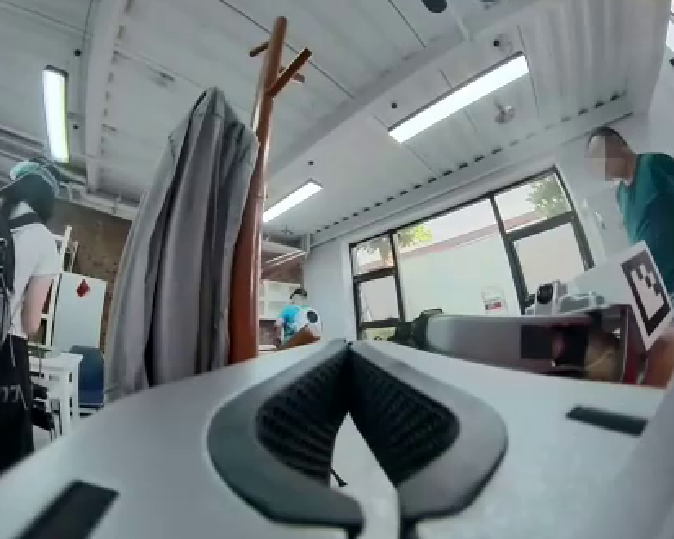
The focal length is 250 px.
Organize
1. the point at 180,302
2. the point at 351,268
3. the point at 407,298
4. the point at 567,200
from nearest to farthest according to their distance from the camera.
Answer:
the point at 180,302, the point at 567,200, the point at 407,298, the point at 351,268

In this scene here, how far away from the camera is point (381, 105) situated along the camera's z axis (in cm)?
174.0

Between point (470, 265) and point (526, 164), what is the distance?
1.580 meters

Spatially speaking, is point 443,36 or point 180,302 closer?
point 180,302

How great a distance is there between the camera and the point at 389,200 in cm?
376.6

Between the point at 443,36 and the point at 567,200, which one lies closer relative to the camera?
the point at 443,36

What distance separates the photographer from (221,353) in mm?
227

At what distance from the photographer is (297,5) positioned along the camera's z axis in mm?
994

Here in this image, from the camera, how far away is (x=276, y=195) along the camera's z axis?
334.7 cm

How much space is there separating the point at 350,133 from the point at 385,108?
17.81 inches

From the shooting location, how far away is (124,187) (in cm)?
269.1

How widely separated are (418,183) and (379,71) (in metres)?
2.014

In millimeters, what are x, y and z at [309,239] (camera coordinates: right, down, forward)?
(-562, -599, 4911)

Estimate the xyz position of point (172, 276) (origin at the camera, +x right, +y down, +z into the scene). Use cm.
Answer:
(-14.6, 1.1, 20.1)

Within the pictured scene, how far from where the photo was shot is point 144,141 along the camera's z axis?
1980 mm

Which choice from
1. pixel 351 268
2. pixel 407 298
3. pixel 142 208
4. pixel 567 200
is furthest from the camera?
pixel 351 268

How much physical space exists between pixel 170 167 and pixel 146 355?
170 mm

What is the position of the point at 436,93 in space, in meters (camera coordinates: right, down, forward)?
(0.892, -1.544, 1.743)

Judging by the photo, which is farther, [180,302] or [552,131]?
[552,131]

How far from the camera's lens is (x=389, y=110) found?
6.353 feet

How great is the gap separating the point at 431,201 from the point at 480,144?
1.121 meters

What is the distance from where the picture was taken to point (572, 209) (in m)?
2.273

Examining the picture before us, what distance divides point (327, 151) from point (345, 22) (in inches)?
55.01
